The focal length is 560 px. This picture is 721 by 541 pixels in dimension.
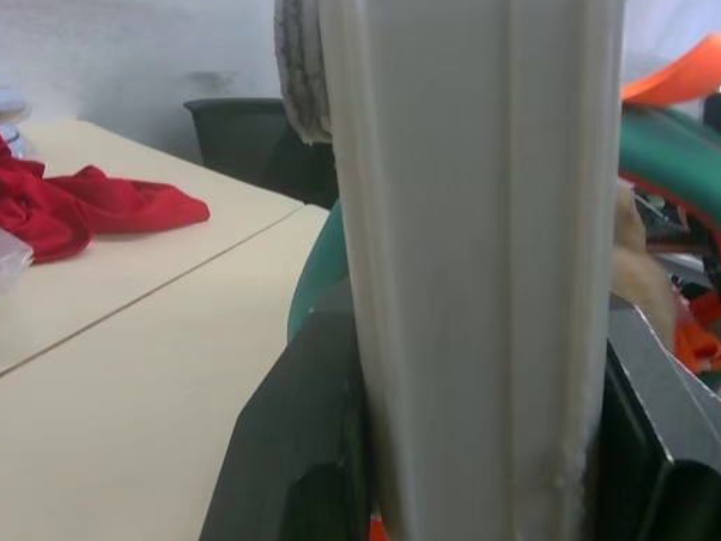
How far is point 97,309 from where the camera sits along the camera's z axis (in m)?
0.423

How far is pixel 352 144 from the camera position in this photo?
0.194ft

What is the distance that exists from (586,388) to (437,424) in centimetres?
1.7

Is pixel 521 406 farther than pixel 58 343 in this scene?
No

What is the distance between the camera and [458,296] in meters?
0.060

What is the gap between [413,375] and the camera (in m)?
0.063

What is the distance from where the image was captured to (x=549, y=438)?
63mm

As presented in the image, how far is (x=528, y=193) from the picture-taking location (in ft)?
0.189

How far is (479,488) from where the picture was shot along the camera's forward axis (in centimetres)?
6.7

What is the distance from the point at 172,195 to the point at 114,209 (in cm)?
6.5

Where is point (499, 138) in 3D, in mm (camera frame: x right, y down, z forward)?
(15, -14, 57)

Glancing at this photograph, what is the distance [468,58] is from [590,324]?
1.23 inches

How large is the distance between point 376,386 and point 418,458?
0.034 feet

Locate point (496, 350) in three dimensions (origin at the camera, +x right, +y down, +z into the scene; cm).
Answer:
(1.5, 0.9, 6.1)

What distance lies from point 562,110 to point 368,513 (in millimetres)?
52

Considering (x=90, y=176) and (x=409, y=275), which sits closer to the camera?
(x=409, y=275)

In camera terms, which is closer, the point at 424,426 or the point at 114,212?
the point at 424,426

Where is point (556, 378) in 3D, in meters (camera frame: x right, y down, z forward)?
(0.022, 0.012, 0.061)

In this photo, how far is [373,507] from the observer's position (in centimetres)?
7.2

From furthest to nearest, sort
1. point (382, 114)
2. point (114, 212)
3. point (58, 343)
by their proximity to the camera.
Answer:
point (114, 212) > point (58, 343) > point (382, 114)

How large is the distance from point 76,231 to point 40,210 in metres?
0.041

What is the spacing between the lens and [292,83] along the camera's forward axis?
0.067 m

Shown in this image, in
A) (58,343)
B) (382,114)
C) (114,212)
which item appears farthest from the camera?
(114,212)
